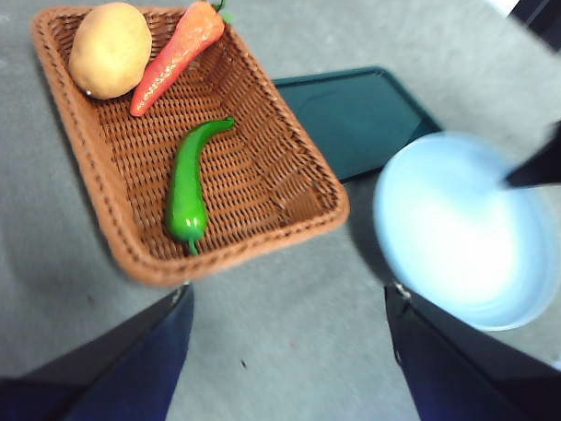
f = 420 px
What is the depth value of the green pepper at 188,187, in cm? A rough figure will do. 35 centimeters
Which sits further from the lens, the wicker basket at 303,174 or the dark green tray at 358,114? the dark green tray
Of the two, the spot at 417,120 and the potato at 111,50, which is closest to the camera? the potato at 111,50
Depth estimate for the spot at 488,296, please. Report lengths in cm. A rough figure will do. 40 centimeters
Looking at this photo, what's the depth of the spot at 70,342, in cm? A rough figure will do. 30 centimeters
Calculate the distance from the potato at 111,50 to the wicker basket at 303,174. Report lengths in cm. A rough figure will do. 20 centimeters
